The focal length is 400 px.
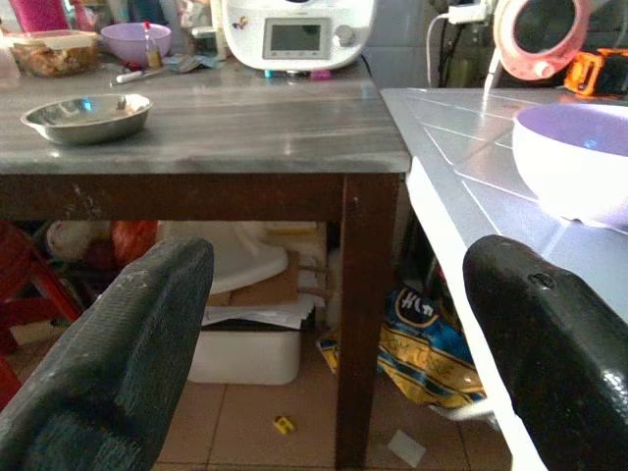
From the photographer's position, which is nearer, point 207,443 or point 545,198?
point 545,198

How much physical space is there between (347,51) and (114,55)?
518 mm

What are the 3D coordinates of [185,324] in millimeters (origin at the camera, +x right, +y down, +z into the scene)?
(-27, 19, 83)

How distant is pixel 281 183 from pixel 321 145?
0.066 m

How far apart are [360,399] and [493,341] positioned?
0.671 meters

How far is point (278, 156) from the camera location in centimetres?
42.2

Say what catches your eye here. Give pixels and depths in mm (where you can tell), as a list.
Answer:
- white box (247,357): 947 mm
- grey wooden table (226,129): 499 mm
- small steel dish (86,116)

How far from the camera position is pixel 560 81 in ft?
2.256

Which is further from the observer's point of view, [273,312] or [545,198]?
[273,312]

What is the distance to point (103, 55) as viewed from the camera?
0.855m

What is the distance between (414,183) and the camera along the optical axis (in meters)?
0.407

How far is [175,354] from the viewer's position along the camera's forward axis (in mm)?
77

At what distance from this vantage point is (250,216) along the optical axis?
19.63 inches

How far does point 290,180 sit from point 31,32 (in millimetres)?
772

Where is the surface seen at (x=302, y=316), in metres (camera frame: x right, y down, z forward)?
(-0.030, 0.183, 0.878)

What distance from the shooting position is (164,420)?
7.3 centimetres

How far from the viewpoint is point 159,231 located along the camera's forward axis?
1072 mm

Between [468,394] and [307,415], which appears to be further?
[307,415]
